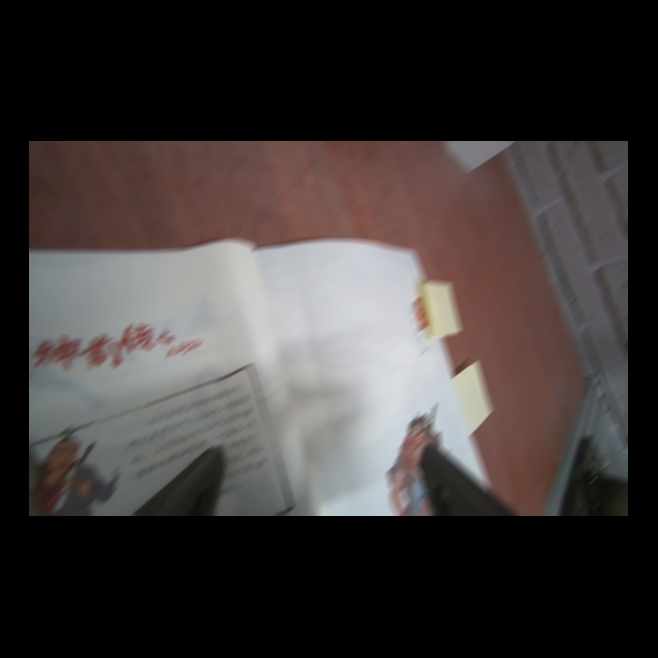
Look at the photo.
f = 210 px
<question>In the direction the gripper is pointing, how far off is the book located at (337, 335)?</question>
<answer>The book located at (337, 335) is 6.0 cm ahead.</answer>
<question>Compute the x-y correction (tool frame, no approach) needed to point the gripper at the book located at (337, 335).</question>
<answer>0.8 cm to the right and 2.3 cm up should do it.</answer>
